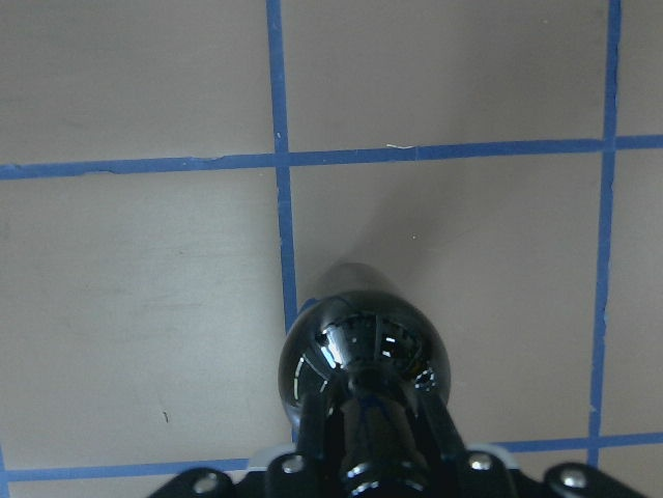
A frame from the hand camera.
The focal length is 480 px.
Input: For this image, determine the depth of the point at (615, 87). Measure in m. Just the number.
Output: 0.347
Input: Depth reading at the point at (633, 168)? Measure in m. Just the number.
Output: 0.356
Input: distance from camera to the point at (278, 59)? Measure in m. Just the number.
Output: 0.337
